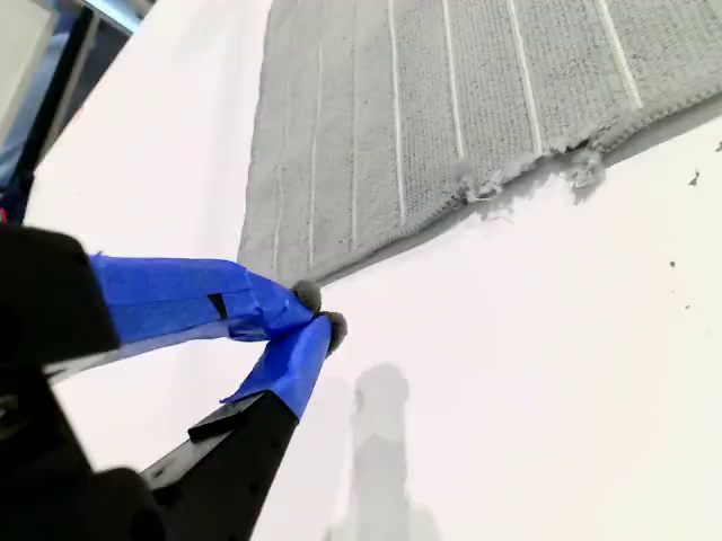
What's the z-distance of point (649, 304) from the camera? Report lengths in millimetres. Reply in plain English.
In camera coordinates, point (649, 304) has a depth of 112 millimetres.
Quick sanity check: point (439, 222) more than 300 millimetres out from the camera?
Nope.
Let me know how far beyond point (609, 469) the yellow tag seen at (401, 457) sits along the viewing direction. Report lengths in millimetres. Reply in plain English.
There isn't a yellow tag in this view.
Which one is farther, camera-wise: the towel seen at (450, 112) or point (538, 495)? Reply in plain English.
Of the towel seen at (450, 112) and point (538, 495), the one sitting further away is the towel seen at (450, 112).
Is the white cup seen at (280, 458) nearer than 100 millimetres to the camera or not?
I can't find the white cup in this picture.
